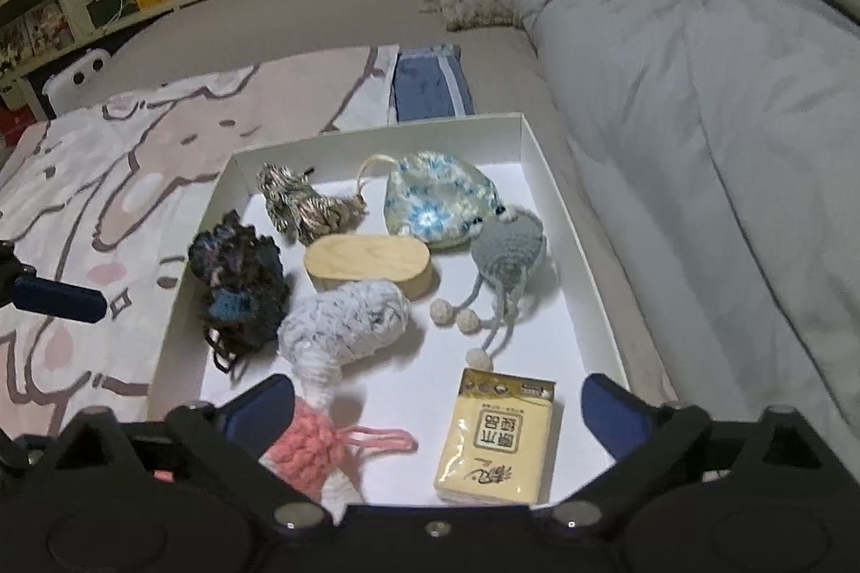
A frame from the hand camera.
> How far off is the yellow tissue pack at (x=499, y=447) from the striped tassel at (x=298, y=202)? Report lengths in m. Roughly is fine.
I get 0.24 m.
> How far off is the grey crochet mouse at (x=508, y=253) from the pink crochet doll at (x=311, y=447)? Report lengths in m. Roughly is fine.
I get 0.17 m.
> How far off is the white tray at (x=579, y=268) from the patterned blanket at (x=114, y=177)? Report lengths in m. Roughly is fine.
I get 0.54 m.
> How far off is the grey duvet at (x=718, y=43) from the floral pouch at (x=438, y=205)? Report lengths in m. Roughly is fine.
I get 0.28 m.
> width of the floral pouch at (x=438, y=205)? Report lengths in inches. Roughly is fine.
I'd estimate 4 in.
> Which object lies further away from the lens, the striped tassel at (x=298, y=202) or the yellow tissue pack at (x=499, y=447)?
The striped tassel is more distant.
